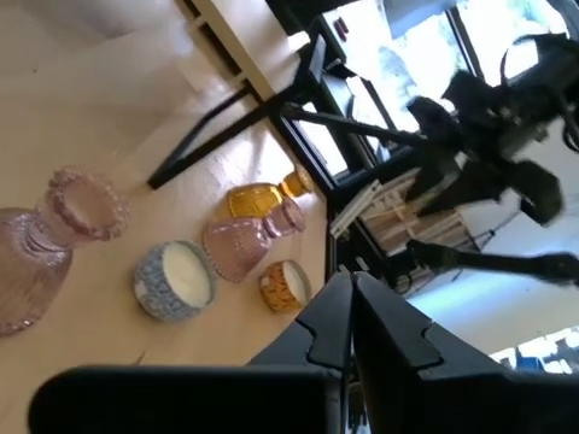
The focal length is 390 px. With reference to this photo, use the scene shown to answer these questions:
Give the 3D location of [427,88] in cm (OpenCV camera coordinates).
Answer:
(106.6, -98.9, 294.9)

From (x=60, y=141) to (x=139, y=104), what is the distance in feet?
0.402

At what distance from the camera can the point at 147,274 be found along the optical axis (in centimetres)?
28.4

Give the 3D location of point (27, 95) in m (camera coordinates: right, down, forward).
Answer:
(-0.192, -0.089, 0.296)

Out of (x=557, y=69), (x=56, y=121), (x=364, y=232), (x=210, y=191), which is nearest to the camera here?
(x=56, y=121)

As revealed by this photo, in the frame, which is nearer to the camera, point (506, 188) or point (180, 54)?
point (506, 188)

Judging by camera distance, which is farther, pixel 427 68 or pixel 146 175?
pixel 427 68

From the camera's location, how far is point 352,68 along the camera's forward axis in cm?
114.3

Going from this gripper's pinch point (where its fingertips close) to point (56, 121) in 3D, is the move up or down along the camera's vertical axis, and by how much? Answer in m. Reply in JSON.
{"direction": "up", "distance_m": 0.093}

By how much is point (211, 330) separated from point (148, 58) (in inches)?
12.79

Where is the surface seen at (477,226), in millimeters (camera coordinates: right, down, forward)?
(1445, 70, 2917)

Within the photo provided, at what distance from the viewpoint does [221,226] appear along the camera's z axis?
0.406m

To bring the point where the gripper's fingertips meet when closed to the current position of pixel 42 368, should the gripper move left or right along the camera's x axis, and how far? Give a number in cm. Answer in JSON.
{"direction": "left", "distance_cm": 15.2}

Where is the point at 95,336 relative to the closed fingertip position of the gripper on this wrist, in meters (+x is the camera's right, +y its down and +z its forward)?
(-0.139, 0.056, 0.145)

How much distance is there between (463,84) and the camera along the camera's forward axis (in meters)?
0.332

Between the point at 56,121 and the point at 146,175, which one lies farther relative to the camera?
the point at 146,175

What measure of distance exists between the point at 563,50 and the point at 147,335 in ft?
1.414

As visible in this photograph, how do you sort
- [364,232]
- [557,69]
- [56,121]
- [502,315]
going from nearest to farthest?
[56,121] < [557,69] < [364,232] < [502,315]

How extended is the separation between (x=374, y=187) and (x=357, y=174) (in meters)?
0.067

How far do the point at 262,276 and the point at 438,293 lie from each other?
2.848m

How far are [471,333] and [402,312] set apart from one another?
10.266 ft

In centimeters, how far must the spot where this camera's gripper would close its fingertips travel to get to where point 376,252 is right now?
80.7

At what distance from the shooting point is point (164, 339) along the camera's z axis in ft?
0.977

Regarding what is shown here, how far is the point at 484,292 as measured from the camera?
2.813m

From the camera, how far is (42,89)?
12.23 inches

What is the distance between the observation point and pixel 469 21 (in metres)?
2.678

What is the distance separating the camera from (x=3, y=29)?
30.6 cm
